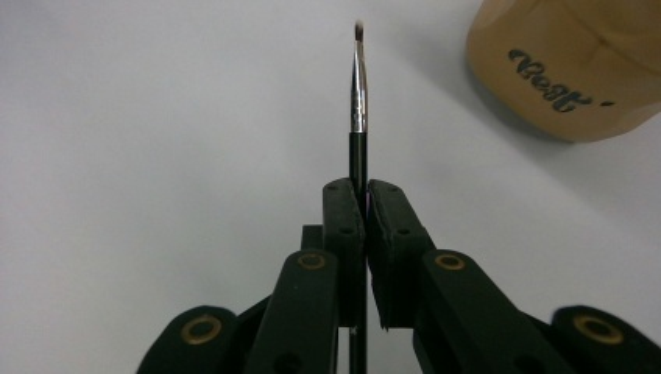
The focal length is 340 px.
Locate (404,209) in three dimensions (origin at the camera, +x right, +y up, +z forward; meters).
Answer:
(0.019, -0.006, 0.087)

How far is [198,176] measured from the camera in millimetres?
162

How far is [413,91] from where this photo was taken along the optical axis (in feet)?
0.54

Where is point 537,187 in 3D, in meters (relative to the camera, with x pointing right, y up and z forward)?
(0.094, -0.001, 0.154)

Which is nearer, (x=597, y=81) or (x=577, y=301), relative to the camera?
(x=597, y=81)

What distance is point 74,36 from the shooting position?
0.18m

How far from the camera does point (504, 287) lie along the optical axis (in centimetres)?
14.6

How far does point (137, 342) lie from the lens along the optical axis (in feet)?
0.49

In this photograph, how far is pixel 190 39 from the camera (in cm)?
17.7

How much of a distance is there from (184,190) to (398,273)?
12.2 centimetres

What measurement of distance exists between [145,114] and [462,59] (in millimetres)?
161

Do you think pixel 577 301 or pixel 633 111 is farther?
pixel 577 301

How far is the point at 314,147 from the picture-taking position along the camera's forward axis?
162 millimetres

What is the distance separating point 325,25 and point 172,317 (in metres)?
0.16

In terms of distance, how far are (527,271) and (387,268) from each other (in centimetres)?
10.4

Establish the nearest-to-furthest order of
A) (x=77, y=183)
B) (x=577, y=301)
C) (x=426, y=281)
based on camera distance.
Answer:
(x=426, y=281), (x=577, y=301), (x=77, y=183)

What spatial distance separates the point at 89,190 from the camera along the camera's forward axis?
163 millimetres

